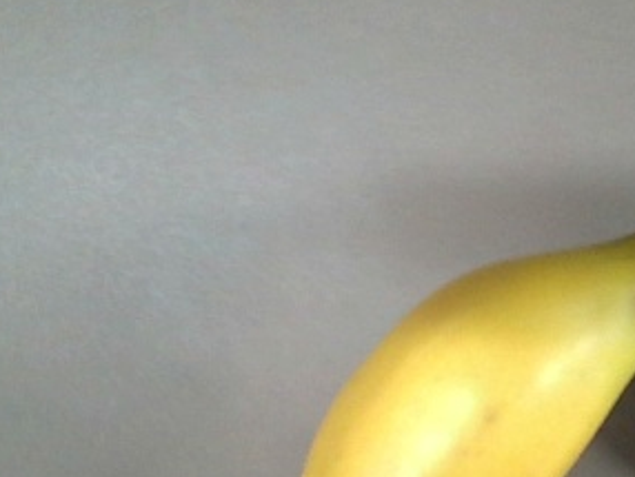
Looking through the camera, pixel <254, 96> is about 0.291 metres away.
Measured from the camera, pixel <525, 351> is 0.126 metres away.
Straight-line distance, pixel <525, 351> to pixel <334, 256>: 0.165 metres.
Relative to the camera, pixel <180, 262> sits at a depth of 0.297 metres.
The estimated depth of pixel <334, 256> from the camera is 0.289 metres.
